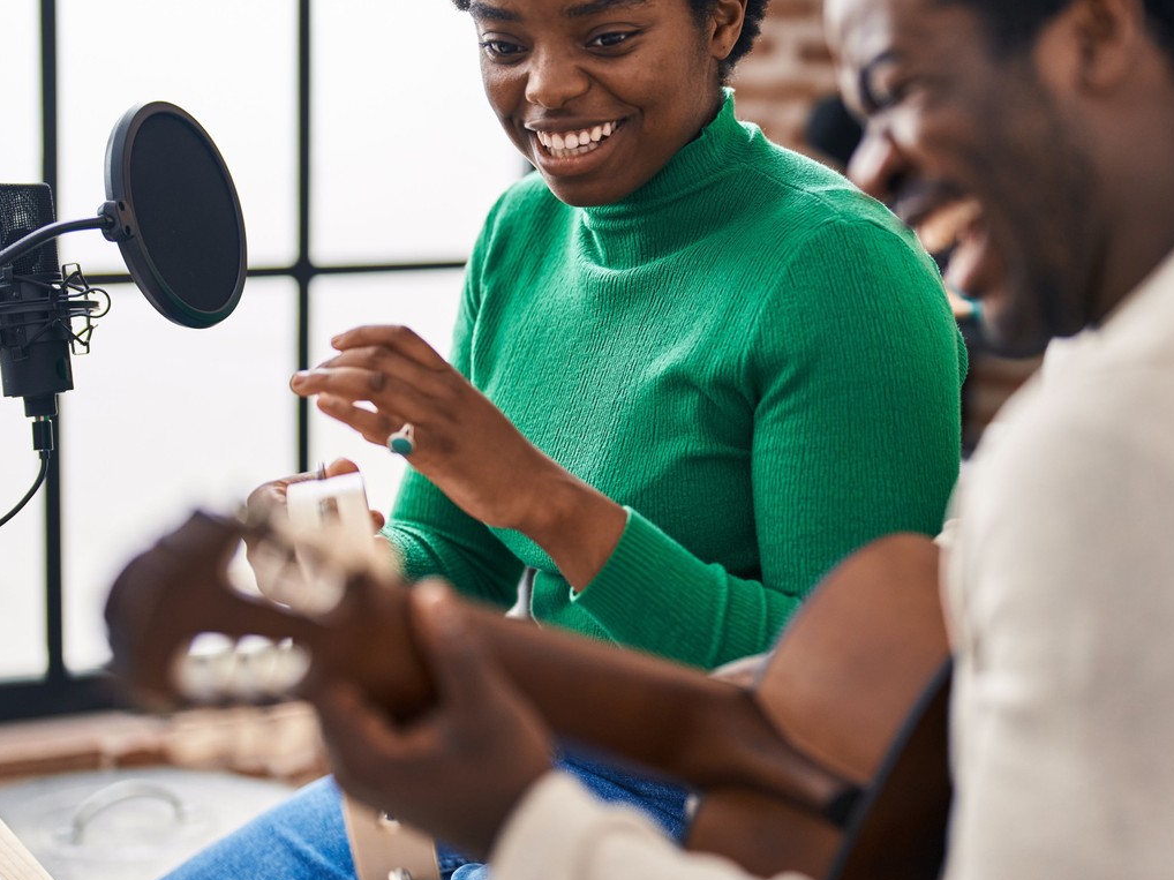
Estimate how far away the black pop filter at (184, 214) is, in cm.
142.5
